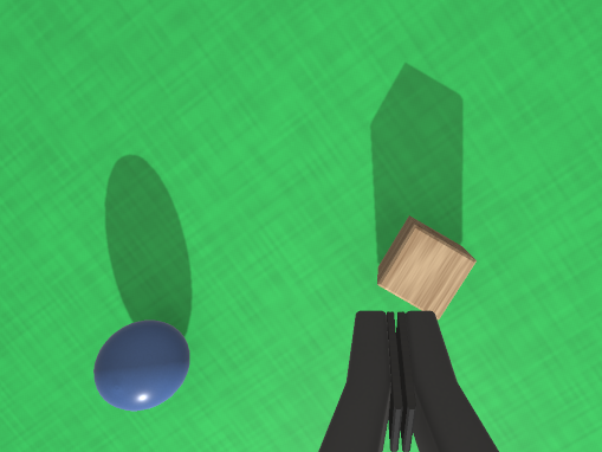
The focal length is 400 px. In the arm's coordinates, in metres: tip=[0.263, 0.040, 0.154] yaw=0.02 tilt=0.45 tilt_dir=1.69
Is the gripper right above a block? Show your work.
Block: pixel (424, 268)
Going straight down, the gripper lands at: (388, 272)
Gap right in the picture ≈ 0.016 m
Gap up in the picture ≈ 0.002 m
Picture right, in the arm's axes = (cos(yaw), sin(yaw)) = (cos(0.02), sin(0.02)) = (1.000, 0.020)
Picture up, in the arm's axes = (-sin(yaw), cos(yaw)) = (-0.020, 1.000)
Move = gap right · picture right + gap up · picture up = 0.016 · (1.000, 0.020) + 0.002 · (-0.020, 1.000) = (0.016, 0.002) m
Target = tip + move = (0.263, 0.040) + (0.016, 0.002) = (0.279, 0.042) m
Distance to move = √(0.016² + 0.002²) = 0.016 m
Lined up (within 0.02 m)? 0.016 < 0.02, so yes
